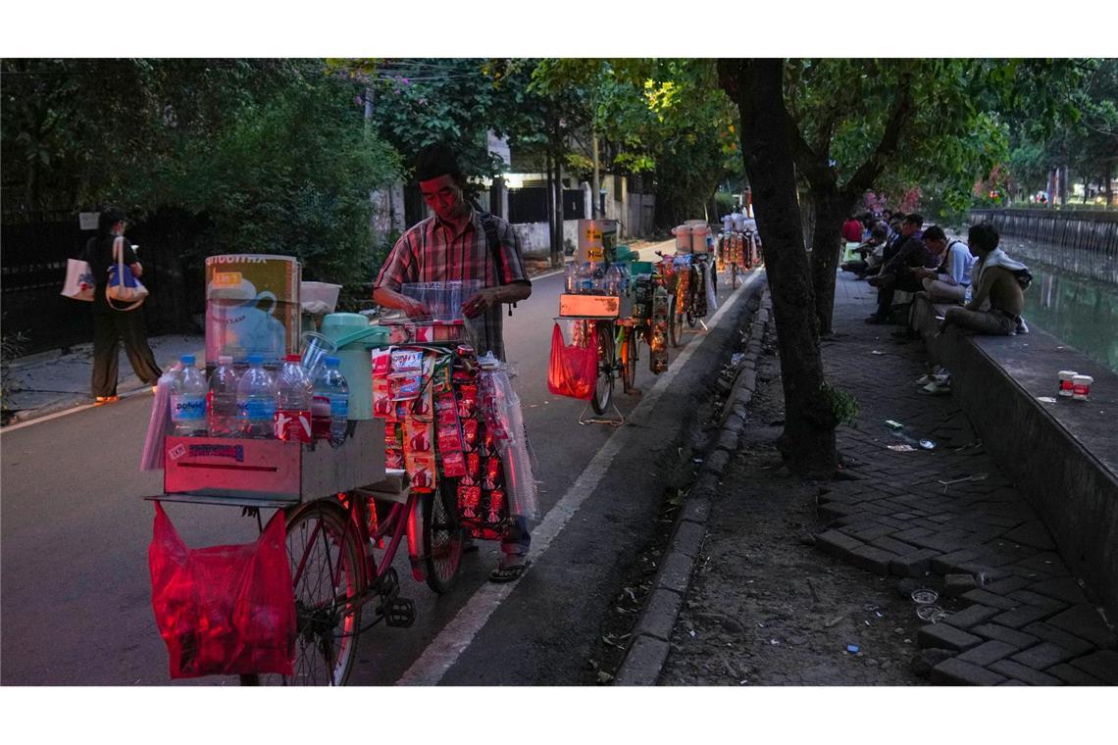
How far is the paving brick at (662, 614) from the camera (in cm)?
445.3
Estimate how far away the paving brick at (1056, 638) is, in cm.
404.7
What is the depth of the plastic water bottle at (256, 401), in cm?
305.9
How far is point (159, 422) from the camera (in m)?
3.06
